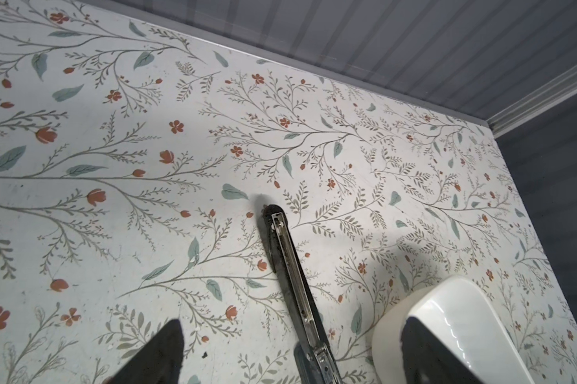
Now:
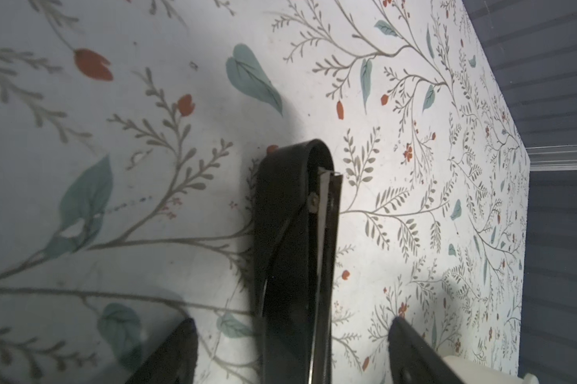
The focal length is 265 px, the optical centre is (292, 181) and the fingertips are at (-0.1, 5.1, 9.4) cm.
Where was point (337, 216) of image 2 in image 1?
[288, 230]
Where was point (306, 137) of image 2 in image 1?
[262, 203]
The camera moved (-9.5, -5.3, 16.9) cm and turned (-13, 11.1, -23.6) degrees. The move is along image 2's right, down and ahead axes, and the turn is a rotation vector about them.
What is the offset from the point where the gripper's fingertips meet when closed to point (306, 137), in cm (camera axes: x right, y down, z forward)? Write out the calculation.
Match in image 1: (262, 203)
Lens distortion: small
Corrected for the turn = (262, 203) rotated by (13, -11.1, 23.6) degrees = (215, 118)
Shift in x = 215 − 306 = -91 px
Pixels from centre = 215 − 292 = -77 px
Depth = (focal length × move right − pixels from centre × move ahead) / shift = (265 × (-9.5) − (-77) × 16.9) / (-91) = (-2517.5 − (-1301.3)) / (-91) = -1216.2 / (-91) = 13.4 cm
Right of the camera = (x − centre x) × depth / focal length = (306 − 292) × 13.4 / 265 = 0.7 cm
Down from the camera = (y − centre y) × depth / focal length = (137 − 181) × 13.4 / 265 = -2.2 cm
Offset = (right, down, depth) − fingertips = (0.7, -2.2, 13.4) − (-0.1, 5.1, 9.4) = (0.8, -7.3, 4.0) cm
Is that point where the fingertips would close? no
